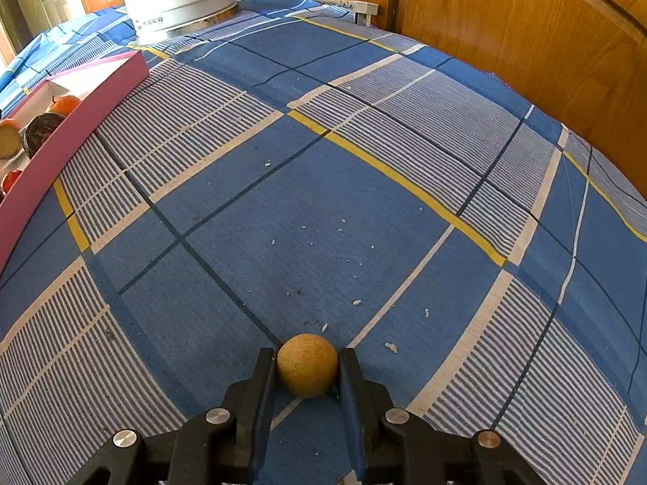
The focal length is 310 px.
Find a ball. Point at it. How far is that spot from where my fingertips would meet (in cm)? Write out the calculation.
Where the fingertips would meet: pixel (308, 360), depth: about 12.9 cm
Ball: pixel (306, 364), depth: about 10.8 cm
Forward = object depth - fingertip depth = 10.8 - 12.9 = -2.1 cm
Right of the fingertips: about -0.1 cm
Down from the fingertips: about -0.4 cm
Total distance = sqrt(forward^2 + right^2 + down^2) = sqrt((-2.1)^2 + (-0.1)^2 + (-0.4)^2) = 2.1 cm
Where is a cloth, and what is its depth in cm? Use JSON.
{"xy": [413, 176], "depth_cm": 16.5}
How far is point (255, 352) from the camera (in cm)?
12.4
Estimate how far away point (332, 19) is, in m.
0.280
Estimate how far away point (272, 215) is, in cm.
15.4
